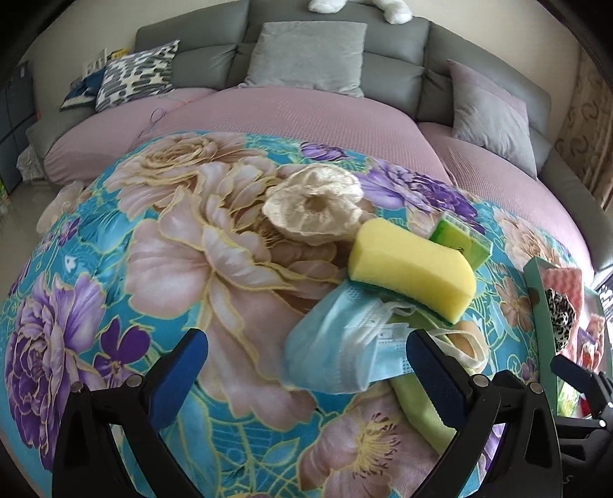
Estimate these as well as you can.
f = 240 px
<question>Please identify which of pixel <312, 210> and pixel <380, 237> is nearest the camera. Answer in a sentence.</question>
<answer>That would be pixel <380, 237>.</answer>
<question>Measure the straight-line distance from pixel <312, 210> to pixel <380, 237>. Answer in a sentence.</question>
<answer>I get 7.5 centimeters.</answer>
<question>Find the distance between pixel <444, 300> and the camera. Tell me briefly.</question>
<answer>Roughly 13.4 centimeters.</answer>
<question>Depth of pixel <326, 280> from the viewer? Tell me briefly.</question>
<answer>18.9 centimeters or so.</answer>
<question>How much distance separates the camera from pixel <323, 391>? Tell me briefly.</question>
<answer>Estimated at 11.8 centimeters.</answer>
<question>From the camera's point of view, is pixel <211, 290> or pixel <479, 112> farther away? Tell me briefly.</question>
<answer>Pixel <479, 112>.</answer>
